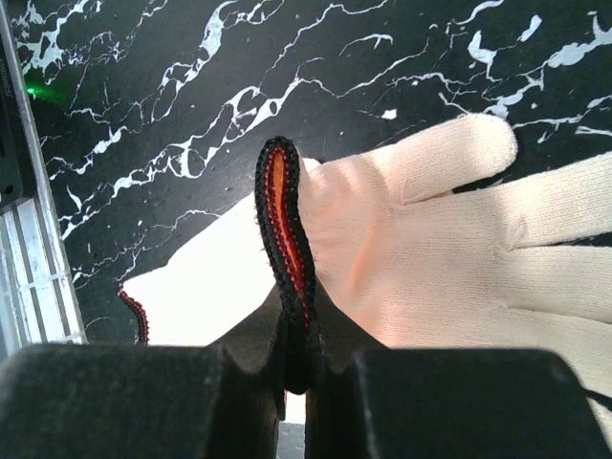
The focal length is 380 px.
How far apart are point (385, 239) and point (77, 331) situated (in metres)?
0.246

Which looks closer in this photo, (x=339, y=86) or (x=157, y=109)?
(x=339, y=86)

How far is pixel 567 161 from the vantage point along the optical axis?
158mm

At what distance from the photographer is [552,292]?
0.156 metres

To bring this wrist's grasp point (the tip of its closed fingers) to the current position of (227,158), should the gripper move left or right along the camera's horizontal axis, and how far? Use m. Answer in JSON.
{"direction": "left", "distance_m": 0.045}

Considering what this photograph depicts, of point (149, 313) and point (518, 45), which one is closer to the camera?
point (518, 45)

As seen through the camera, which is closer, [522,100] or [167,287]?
[522,100]

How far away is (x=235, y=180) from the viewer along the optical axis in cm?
22.3

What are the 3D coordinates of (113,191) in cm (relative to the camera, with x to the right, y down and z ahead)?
(-13.6, -3.0, 26.3)

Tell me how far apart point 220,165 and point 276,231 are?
13.1 cm

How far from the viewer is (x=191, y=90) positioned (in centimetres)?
23.3

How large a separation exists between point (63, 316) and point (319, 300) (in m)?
0.266

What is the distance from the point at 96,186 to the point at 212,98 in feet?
0.376

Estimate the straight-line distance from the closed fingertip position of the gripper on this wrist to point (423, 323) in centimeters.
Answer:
6.8

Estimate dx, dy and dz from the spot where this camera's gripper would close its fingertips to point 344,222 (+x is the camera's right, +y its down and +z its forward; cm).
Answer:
(2.0, -2.5, 2.6)

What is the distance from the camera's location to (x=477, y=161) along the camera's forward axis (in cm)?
16.4

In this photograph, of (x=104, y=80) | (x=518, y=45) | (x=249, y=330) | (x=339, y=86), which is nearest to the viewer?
(x=249, y=330)

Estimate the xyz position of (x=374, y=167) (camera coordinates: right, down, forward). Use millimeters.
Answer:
(32, -31, 176)

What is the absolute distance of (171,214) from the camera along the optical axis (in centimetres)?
24.3

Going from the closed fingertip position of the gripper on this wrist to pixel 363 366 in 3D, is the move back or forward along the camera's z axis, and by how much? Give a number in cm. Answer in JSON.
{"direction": "back", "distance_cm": 11.7}

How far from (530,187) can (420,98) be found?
0.065 metres

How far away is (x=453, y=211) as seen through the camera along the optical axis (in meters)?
0.169

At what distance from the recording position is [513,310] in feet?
0.538

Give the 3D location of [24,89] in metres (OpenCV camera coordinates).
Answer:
(-0.227, -0.116, 0.298)

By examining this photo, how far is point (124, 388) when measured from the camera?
31mm

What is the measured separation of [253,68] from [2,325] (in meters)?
0.304

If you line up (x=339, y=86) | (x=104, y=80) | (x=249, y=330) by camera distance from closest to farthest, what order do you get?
(x=249, y=330), (x=339, y=86), (x=104, y=80)
